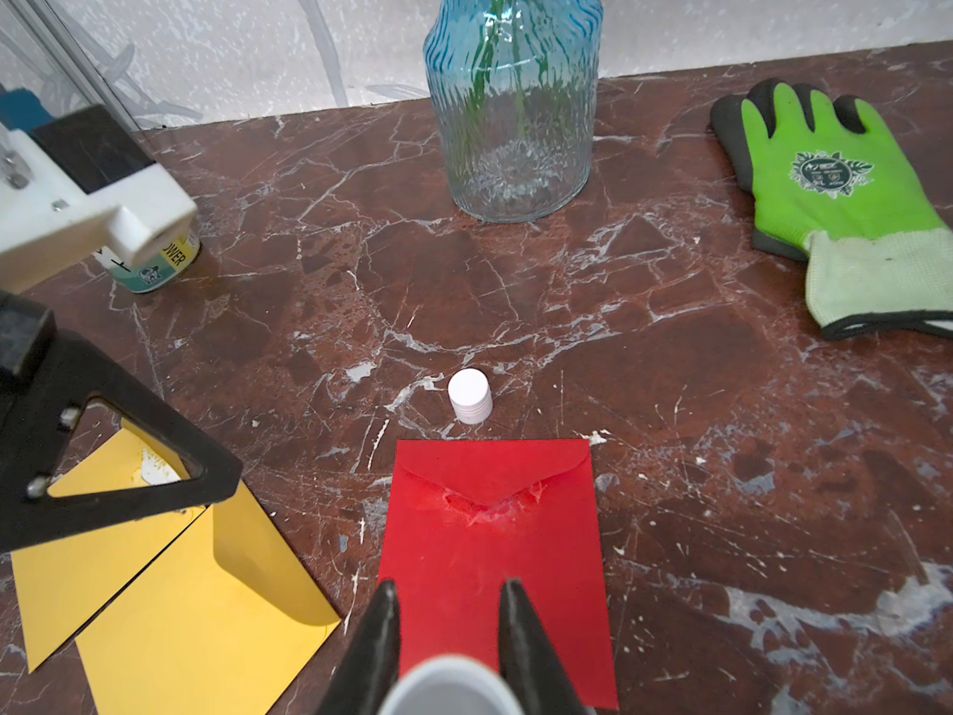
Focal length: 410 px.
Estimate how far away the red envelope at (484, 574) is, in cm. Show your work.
Actual size ≈ 10.9 cm
Endpoints: (379, 575), (603, 574)
Size in the image = √((603 − 379)² + (575 − 574)²) = 224 px
Depth = focal length × actual size / size in the image = 410 × 10.9 / 224 = 20.0 cm
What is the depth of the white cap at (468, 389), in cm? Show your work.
Actual size ≈ 3.1 cm
Endpoints: (463, 369), (477, 423)
Size in the image = √((477 − 463)² + (423 − 369)²) = 56 px
Depth = focal length × actual size / size in the image = 410 × 3.1 / 56 = 22.7 cm
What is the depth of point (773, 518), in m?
0.190
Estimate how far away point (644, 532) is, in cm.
19.7
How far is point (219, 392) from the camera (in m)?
0.301
